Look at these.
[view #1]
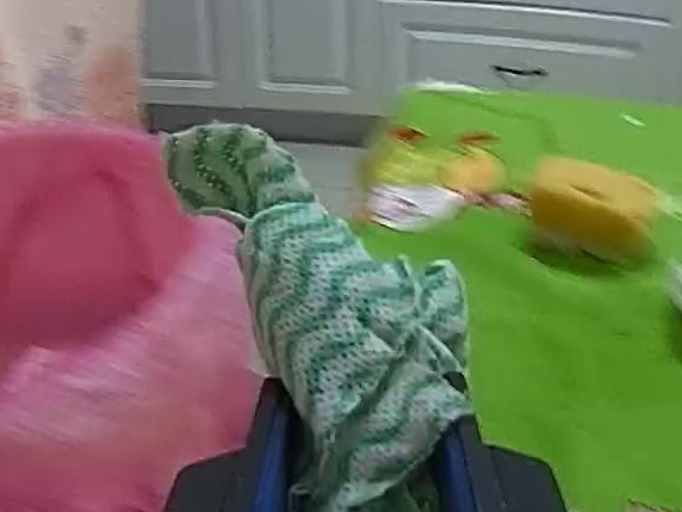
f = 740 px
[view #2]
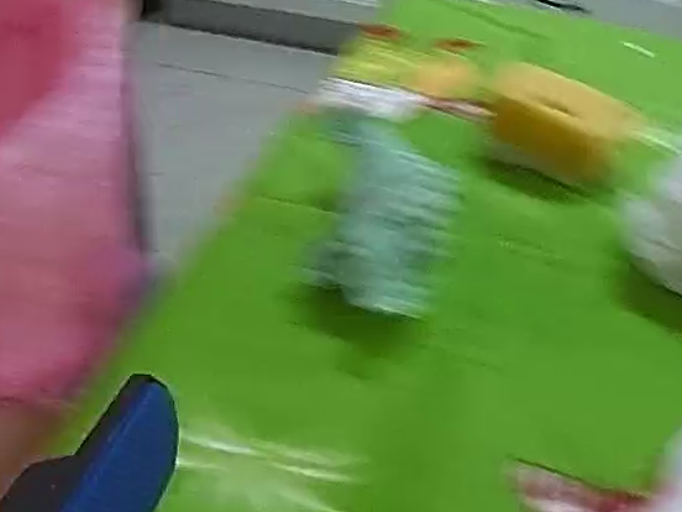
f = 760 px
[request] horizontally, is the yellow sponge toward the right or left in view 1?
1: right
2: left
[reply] 1
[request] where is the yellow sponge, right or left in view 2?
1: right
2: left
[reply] 1
